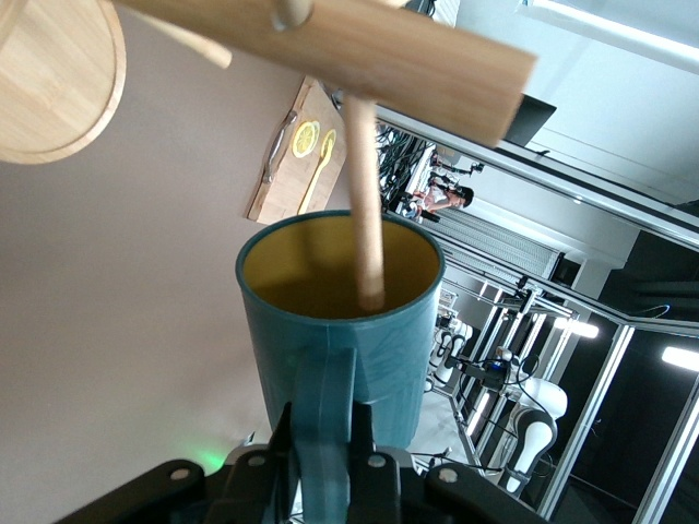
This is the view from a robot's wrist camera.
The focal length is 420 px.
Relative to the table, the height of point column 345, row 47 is 24.7 cm.
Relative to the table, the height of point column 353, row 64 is 25.0 cm.
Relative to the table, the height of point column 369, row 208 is 26.3 cm.
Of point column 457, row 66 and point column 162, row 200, point column 457, row 66 is higher.
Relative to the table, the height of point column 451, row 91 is 27.6 cm.
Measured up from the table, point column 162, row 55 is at 0.0 cm.
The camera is 29.0 cm above the table.
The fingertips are 27.9 cm off the table.
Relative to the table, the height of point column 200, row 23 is 20.2 cm.
